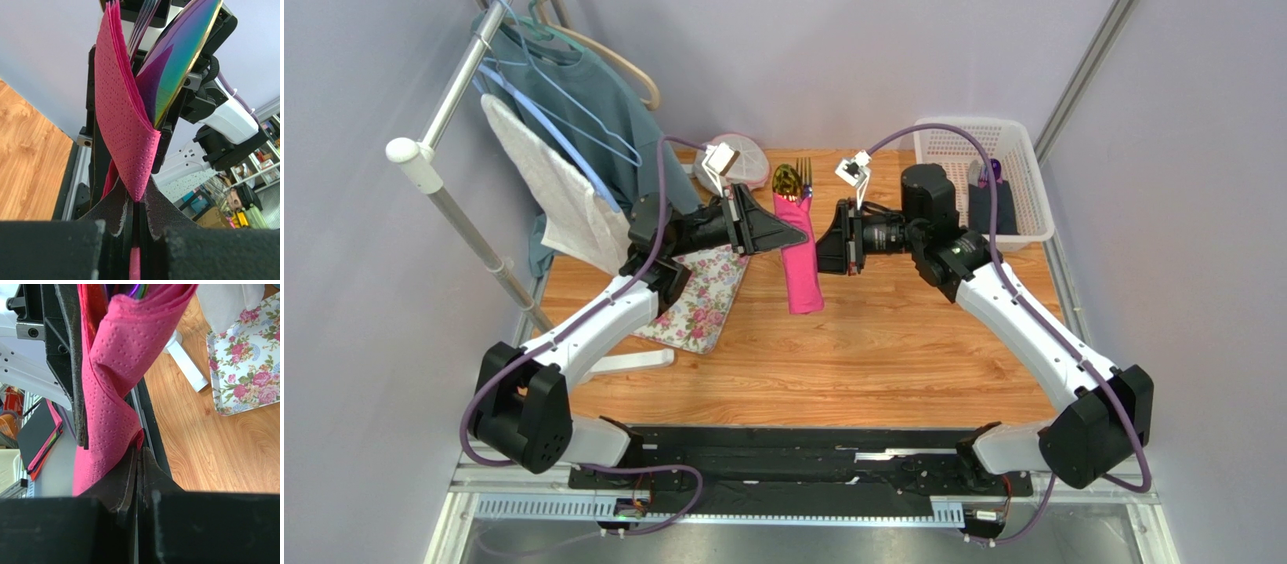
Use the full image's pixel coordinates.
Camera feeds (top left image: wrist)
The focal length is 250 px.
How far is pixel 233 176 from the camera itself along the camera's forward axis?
4313 millimetres

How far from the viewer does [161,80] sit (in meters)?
0.094

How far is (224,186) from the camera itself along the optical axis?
4.253m

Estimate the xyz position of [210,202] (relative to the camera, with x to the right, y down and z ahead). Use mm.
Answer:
(661, 590, 2365)

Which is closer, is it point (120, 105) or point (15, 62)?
point (120, 105)

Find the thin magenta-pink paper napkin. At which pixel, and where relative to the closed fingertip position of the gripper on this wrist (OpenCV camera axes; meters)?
(126,116), offset (-0.003, -0.029, -0.054)

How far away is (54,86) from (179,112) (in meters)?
0.595

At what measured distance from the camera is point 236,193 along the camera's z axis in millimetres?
4137

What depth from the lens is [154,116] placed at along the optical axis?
0.308 feet

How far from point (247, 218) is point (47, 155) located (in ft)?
12.804

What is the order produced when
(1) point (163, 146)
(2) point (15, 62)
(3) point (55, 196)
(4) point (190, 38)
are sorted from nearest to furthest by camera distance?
(4) point (190, 38) < (1) point (163, 146) < (3) point (55, 196) < (2) point (15, 62)

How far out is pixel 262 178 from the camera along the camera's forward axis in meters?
4.252

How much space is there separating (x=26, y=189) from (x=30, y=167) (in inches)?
2.44

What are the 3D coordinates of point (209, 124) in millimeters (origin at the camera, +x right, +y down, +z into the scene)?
(104, -24, 380)

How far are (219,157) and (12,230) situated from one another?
0.502 metres

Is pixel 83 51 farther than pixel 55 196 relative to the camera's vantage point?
Yes

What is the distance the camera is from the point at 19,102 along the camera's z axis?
2.195ft

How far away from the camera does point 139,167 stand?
97 millimetres
